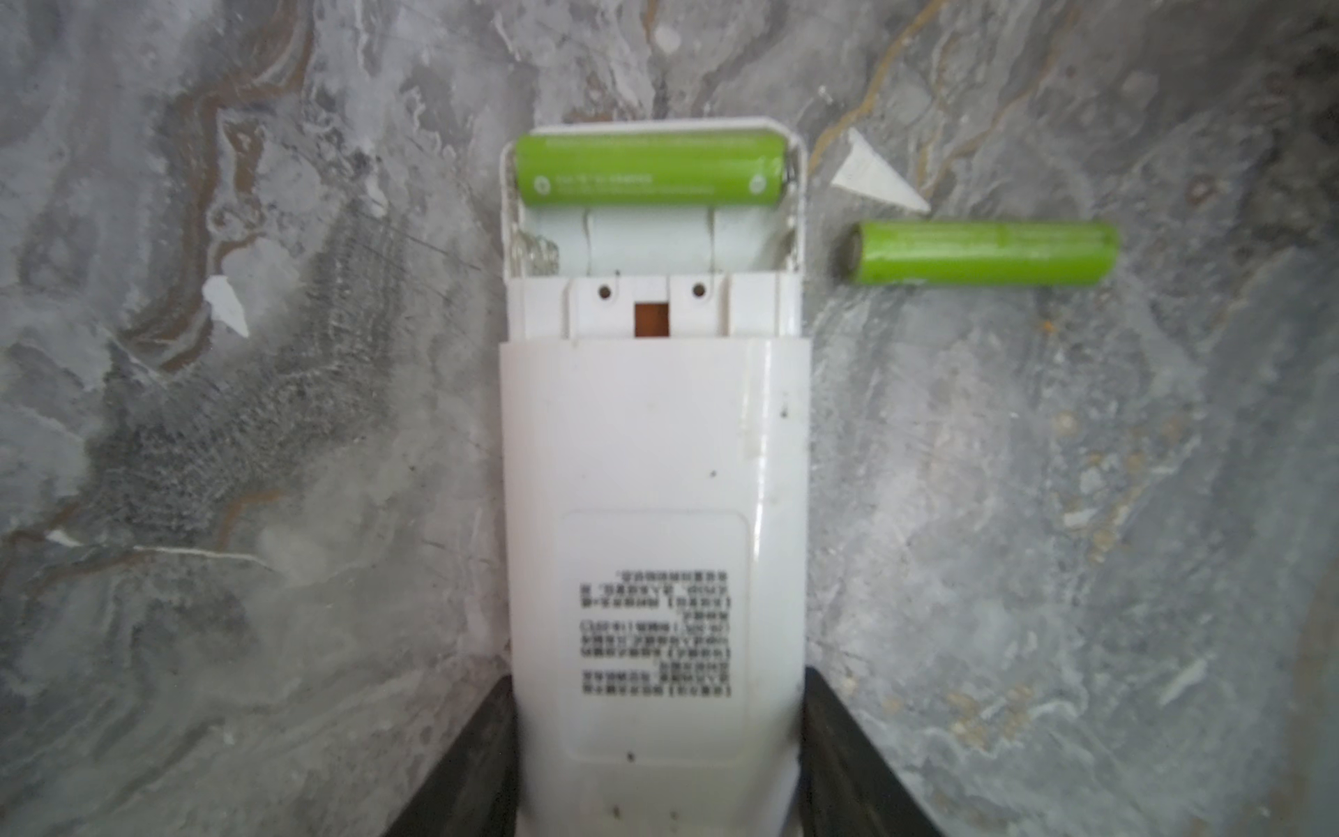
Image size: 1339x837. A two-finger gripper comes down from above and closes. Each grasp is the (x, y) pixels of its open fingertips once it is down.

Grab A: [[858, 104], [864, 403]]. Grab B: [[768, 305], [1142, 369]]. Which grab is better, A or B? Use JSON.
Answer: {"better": "A", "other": "slips"}

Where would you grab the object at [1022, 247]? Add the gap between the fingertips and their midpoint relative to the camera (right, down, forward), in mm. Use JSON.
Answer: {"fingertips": [[955, 335], [977, 179]], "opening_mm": 27, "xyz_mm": [58, -30, 87]}

